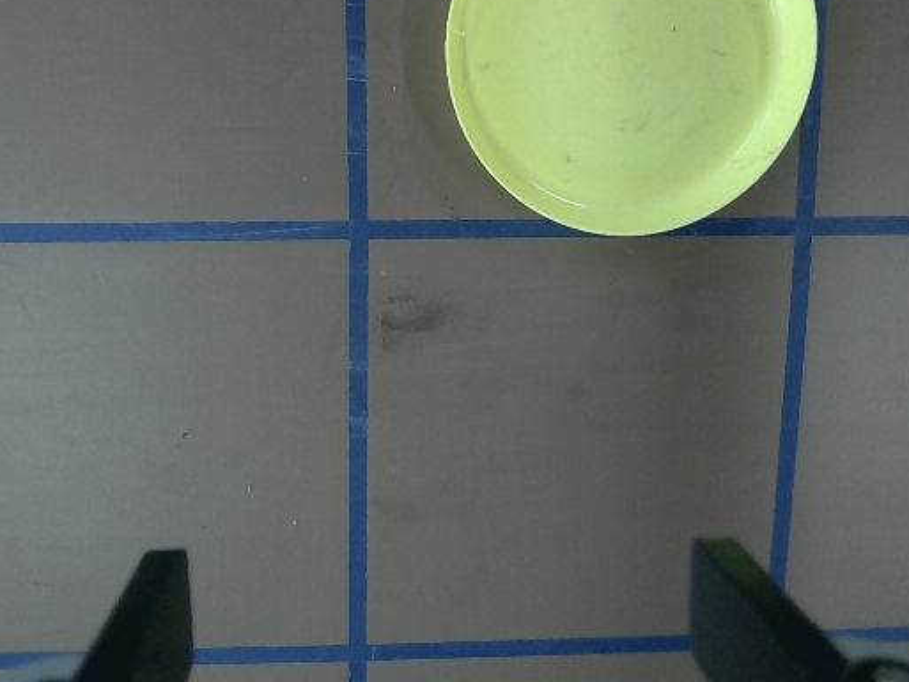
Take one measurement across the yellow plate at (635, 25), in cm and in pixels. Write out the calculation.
Actual span ≈ 18.4 cm
Opposite edges: (447, 41), (815, 41)
Span in the image = 815 - 447 = 368 px
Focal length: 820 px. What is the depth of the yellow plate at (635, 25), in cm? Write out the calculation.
Distance from the camera = focal length · actual span / span in the image = 820 · 18.4 / 368 = 41.0 cm
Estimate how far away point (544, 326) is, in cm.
43.9
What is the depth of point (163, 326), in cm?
43.0
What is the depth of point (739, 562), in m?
0.133
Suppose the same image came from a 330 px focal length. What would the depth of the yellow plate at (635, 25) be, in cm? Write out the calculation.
Distance from the camera = focal length · actual span / span in the image = 330 · 18.4 / 368 = 16.5 cm
